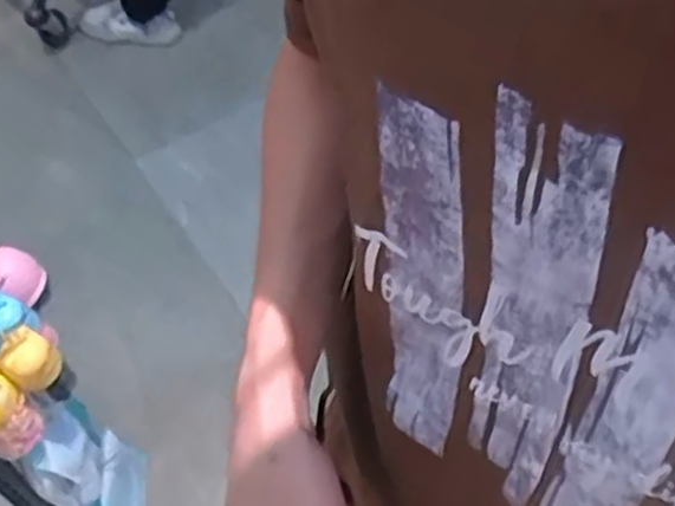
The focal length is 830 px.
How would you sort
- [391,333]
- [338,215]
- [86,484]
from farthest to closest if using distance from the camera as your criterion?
[86,484] → [338,215] → [391,333]

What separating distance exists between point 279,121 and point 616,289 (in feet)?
0.875

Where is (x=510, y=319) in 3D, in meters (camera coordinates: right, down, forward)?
(0.074, 0.029, 0.355)

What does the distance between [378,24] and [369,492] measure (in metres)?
0.304

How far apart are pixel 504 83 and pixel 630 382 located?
0.424 ft

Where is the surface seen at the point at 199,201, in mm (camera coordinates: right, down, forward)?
(-305, -114, 1853)

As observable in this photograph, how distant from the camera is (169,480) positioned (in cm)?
145.9

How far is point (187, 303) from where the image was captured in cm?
178.0

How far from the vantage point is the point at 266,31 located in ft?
6.609

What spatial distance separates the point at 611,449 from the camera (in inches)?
13.61

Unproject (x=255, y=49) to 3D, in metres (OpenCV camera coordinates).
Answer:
(-0.196, -0.491, 2.014)

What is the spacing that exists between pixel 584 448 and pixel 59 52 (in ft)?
6.350

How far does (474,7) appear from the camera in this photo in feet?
0.882

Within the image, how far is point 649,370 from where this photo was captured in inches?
12.15

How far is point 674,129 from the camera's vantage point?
242 millimetres

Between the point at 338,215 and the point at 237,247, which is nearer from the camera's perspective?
the point at 338,215

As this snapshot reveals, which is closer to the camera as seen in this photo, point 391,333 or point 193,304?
point 391,333

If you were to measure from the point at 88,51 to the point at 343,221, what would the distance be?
5.676ft

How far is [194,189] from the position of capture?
6.059ft

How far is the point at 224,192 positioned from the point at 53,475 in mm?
1029

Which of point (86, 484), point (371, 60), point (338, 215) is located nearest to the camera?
point (371, 60)

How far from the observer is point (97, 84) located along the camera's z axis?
1978 millimetres

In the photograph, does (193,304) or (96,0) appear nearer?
(193,304)
